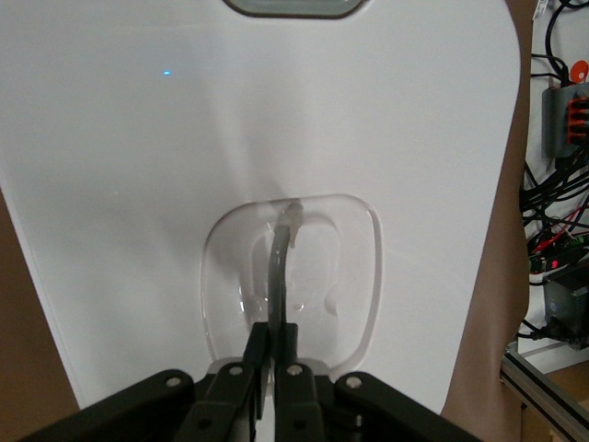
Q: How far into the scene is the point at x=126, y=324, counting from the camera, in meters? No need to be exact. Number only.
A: 0.18
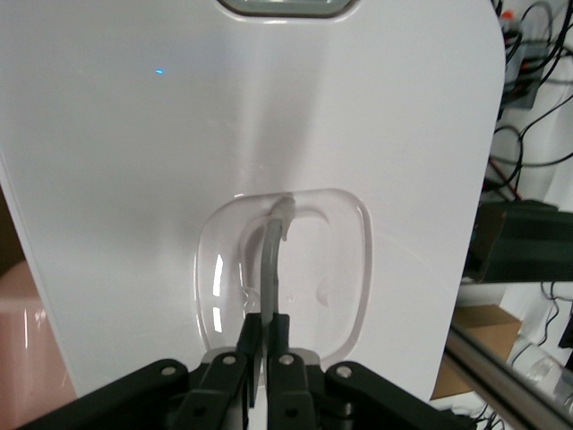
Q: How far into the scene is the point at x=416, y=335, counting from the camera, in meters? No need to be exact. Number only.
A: 0.25
